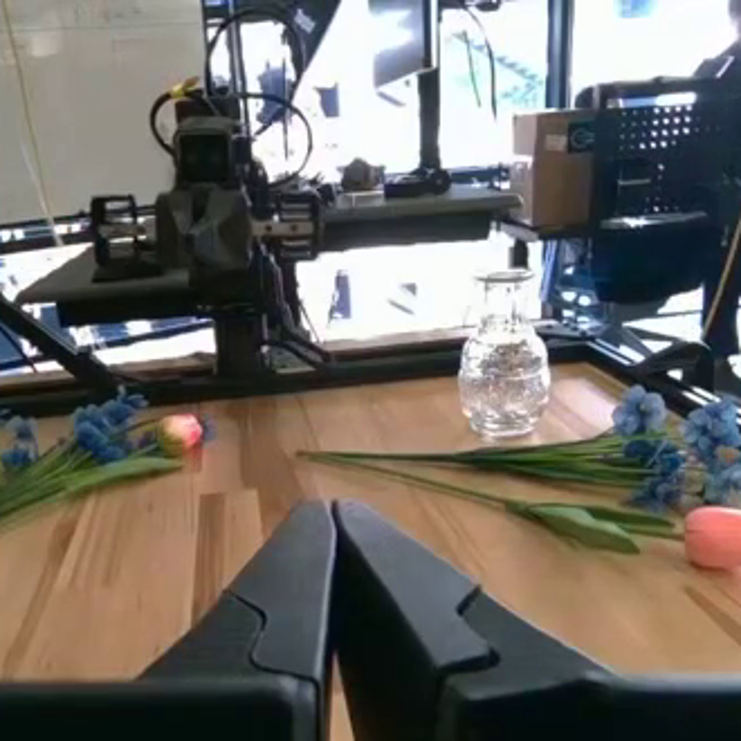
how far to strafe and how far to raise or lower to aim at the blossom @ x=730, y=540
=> Right 243mm; down 153mm
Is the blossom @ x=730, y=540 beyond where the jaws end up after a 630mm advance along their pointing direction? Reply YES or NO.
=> NO
